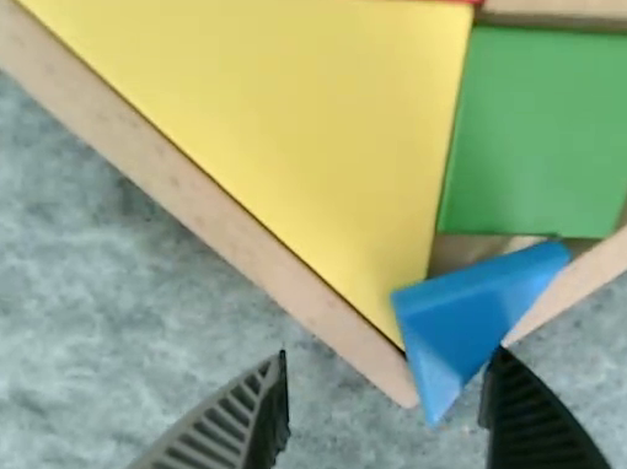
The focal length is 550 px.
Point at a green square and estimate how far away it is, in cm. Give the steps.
Position in the image: (553, 125)
Endpoints: (541, 235), (577, 30)
Size in pixels = √((577 − 541)² + (235 − 30)²) = 208 px
Actual size ≈ 3.6 cm
Distance = focal length × actual size / size in pixels = 550 × 3.6 / 208 = 9.5 cm
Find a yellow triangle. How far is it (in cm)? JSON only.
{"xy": [272, 119], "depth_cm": 9.4}
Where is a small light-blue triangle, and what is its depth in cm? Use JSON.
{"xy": [467, 321], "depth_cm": 10.9}
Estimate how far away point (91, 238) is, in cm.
11.1
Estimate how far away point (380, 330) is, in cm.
12.2
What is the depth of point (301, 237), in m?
0.107
